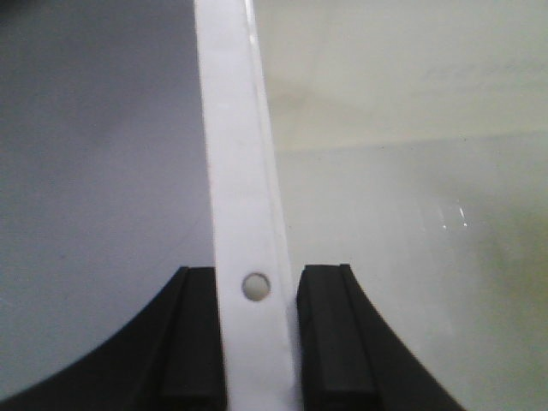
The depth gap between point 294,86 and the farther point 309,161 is 3 inches.
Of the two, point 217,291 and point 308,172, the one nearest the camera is point 217,291.
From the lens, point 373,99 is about 11 inches away.
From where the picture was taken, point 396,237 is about 13 inches away.
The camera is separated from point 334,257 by 12 inches.
